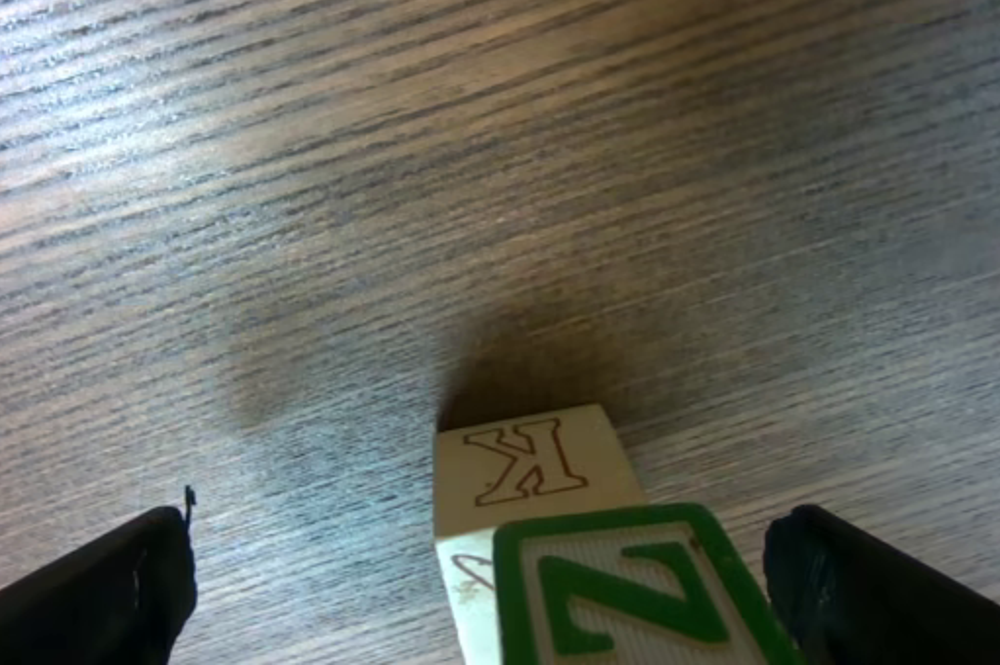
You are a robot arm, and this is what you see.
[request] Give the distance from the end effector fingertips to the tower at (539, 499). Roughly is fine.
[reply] 1 cm
